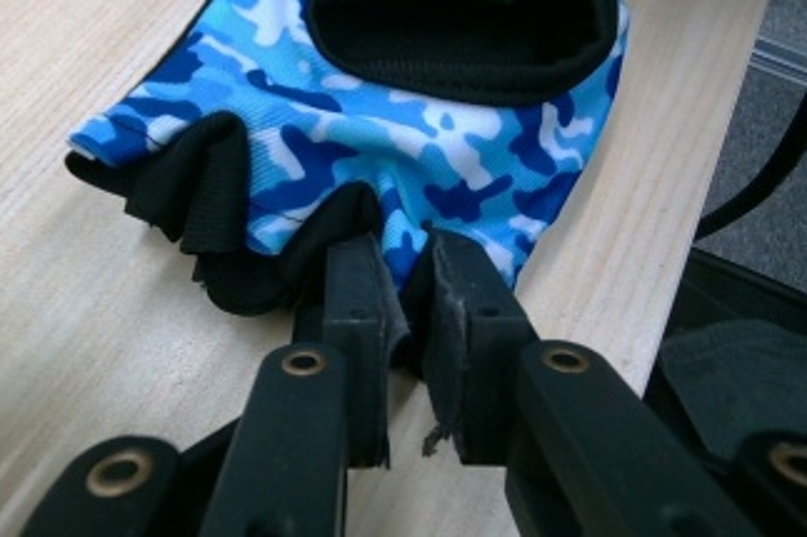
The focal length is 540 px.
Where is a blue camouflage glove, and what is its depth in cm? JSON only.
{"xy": [378, 93], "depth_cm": 8.8}
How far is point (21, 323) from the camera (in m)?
0.11
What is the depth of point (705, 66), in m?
0.15
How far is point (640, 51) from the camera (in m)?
0.15
